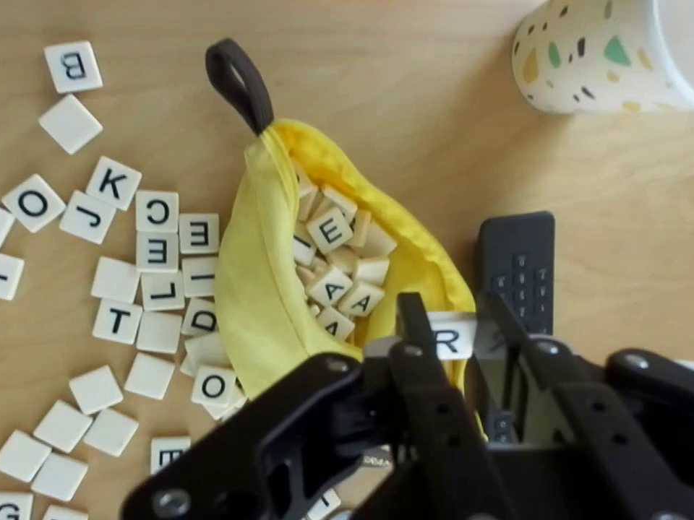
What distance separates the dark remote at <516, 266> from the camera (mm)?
~285 millimeters
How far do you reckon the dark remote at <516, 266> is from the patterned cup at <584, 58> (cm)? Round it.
~11 centimeters
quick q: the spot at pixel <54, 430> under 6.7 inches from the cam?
nope
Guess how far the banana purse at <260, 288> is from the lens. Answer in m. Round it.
~0.23 meters
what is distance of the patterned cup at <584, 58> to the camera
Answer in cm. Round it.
~23 centimeters
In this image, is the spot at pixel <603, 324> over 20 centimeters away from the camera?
yep
